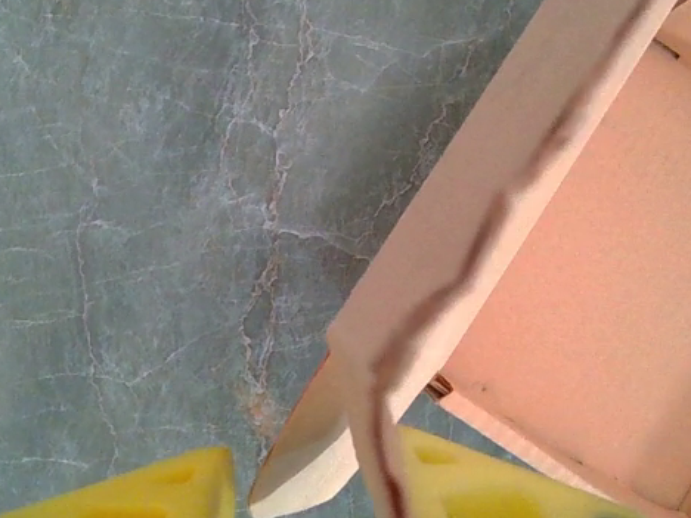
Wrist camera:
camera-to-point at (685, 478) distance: 21.3 cm.
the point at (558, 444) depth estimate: 20.6 cm.
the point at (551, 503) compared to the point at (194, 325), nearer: The point at (551, 503).
